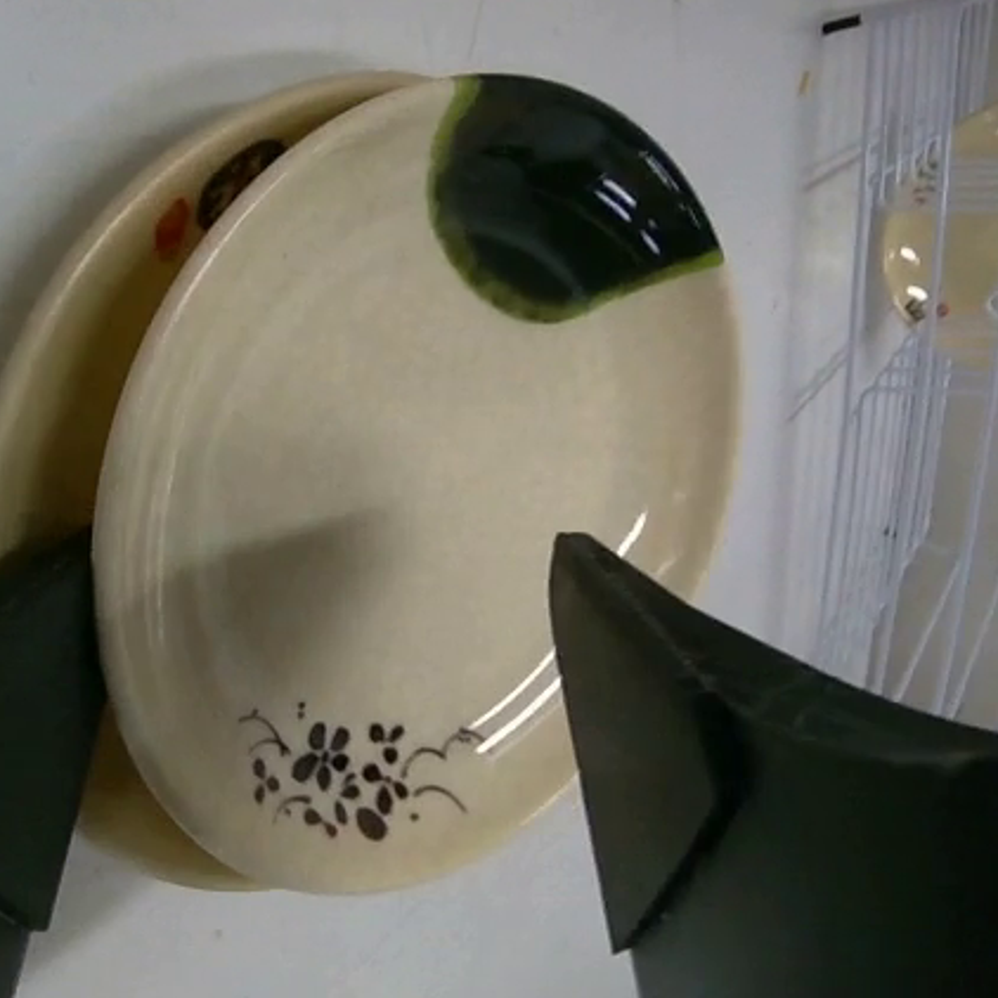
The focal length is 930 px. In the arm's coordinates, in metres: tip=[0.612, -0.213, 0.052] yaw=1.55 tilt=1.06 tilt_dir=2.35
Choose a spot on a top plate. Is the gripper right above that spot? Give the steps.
Top plate: pixel (407, 462)
Going straight down, the gripper lands at: (274, 535)
Error right in the image ≈ 0.031 m
Error up in the image ≈ 0.008 m
Image right, in the arm's axes = (cos(yaw), sin(yaw)) = (cos(1.55), sin(1.55)) = (0.021, 1.000)
Image up, in the arm's axes = (-sin(yaw), cos(yaw)) = (-1.000, 0.021)
Move = error right * image right + error up * image up = 0.031 * (0.021, 1.000) + 0.008 * (-1.000, 0.021) = (-0.007, 0.031) m
New position = tip + move = (0.612, -0.213) + (-0.007, 0.031) = (0.605, -0.182) m
Distance to move = sqrt((-0.007)^2 + 0.031^2) = 0.032 m
Lined up (within 0.02 m)? 0.032 >= 0.02, so no
